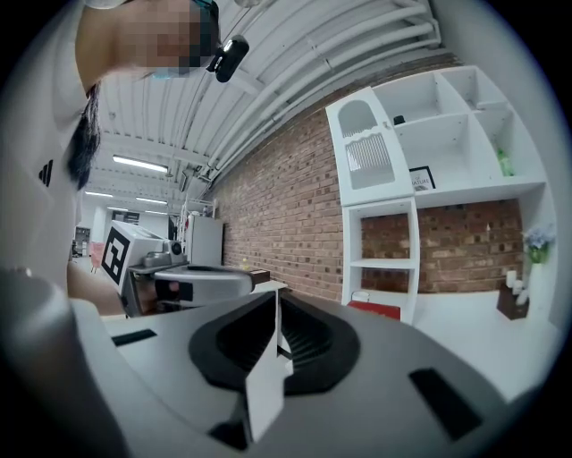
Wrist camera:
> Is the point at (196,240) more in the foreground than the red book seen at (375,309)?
no
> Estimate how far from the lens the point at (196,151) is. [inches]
Estimated at 89.2 in.
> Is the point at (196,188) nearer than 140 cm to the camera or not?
no
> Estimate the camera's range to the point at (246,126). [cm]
Its depth is about 171.6 cm.
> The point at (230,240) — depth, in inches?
82.4 in, roughly.
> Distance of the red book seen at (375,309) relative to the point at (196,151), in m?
approx 3.310 m
